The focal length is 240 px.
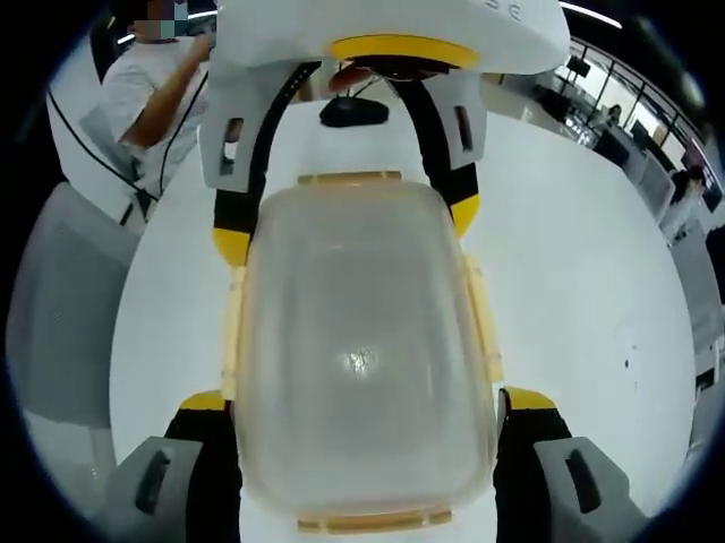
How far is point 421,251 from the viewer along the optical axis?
123mm

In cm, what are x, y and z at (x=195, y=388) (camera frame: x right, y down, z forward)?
(-13.8, 8.9, 14.2)

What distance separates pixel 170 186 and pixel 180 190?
0.133ft

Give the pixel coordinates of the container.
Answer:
[363, 351]

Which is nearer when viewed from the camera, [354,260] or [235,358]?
[235,358]

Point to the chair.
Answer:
(68, 317)

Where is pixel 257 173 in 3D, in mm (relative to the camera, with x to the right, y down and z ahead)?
(-49, -47, 93)

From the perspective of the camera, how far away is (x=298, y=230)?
0.404ft

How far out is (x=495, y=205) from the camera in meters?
0.234

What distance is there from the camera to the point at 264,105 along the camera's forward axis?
67 mm

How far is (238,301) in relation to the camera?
10.2 centimetres

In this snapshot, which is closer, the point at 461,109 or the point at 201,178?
the point at 461,109

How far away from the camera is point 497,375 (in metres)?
0.091

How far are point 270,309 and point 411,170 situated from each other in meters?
0.224

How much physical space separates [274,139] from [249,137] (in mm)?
269

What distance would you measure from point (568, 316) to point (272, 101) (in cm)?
28.0

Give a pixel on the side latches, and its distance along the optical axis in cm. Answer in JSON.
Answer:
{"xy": [232, 339], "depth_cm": 9.3}

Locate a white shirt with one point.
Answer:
(128,91)

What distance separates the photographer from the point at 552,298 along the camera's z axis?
0.603ft

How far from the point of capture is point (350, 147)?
0.271 m

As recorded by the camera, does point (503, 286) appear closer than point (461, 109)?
No
